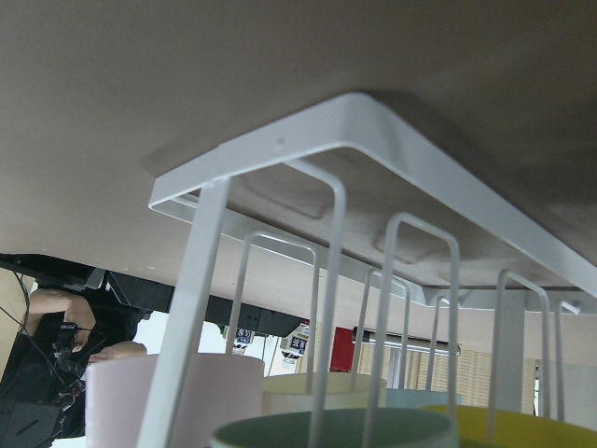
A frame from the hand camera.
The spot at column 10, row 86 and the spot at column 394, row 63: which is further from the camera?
the spot at column 10, row 86
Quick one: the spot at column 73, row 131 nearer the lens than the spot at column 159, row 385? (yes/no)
no
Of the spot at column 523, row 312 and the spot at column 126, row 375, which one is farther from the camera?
the spot at column 523, row 312
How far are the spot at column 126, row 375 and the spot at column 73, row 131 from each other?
9.6 cm
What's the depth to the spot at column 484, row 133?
11.6 cm
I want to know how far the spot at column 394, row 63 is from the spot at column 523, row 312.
23.7 cm
